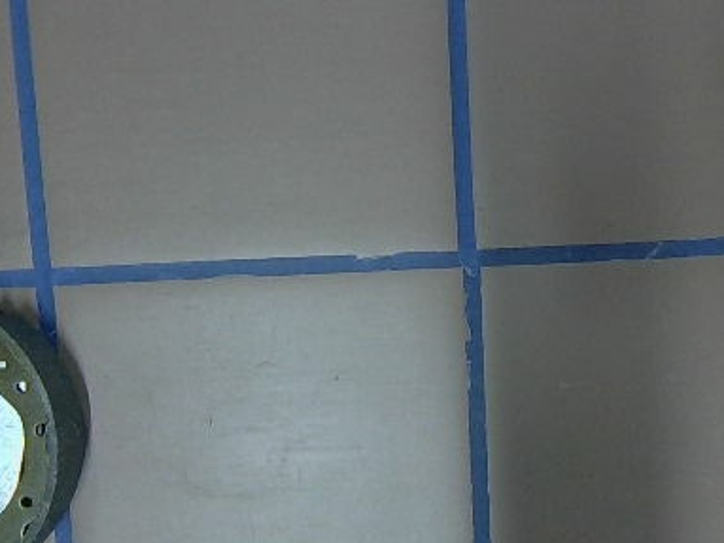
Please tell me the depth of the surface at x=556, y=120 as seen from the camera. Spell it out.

Forty-eight centimetres.

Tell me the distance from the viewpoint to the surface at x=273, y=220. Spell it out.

Fifty centimetres.

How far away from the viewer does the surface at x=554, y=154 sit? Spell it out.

Forty-eight centimetres.

